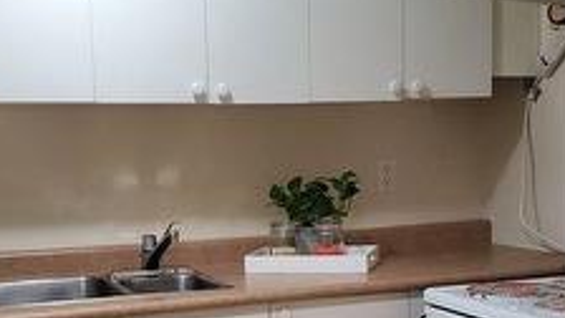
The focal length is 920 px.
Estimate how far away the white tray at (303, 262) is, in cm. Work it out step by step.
Edges: (243, 258), (379, 258)
Real size ~ 37.7 cm
Apparent size = 379 - 243 = 136 px
Depth = focal length * real size / apparent size = 920 * 37.7 / 136 = 255.0 cm
